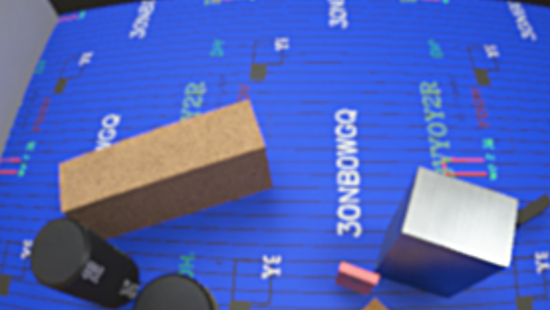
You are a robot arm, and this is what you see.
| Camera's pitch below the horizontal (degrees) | 61 deg |
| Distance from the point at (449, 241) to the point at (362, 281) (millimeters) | 104 mm |
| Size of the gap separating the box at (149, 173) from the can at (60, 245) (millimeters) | 18 mm |
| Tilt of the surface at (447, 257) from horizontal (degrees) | 89 deg |
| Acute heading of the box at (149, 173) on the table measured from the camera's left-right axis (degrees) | 17 deg |
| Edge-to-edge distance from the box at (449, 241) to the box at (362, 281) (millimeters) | 14 mm |
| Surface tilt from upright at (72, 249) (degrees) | 89 deg |
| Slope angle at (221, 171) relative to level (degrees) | 89 deg |
